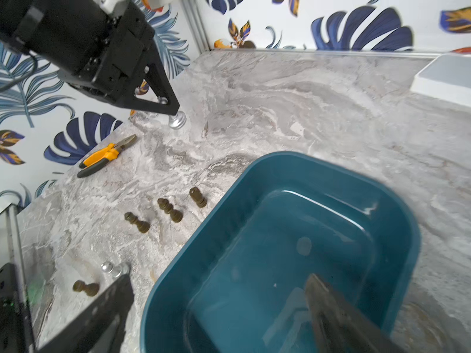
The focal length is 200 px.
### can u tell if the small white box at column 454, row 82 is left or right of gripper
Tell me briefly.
From what I can see, right.

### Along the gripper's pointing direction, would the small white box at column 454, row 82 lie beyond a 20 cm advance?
Yes.

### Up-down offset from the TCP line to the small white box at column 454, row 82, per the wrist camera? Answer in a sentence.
Shift 7 cm up to line up.

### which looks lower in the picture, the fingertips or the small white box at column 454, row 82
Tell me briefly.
In the picture, the fingertips appear lower than the small white box at column 454, row 82.

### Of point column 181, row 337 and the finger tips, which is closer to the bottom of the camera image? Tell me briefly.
Point column 181, row 337 is closer to the bottom edge than the finger tips.

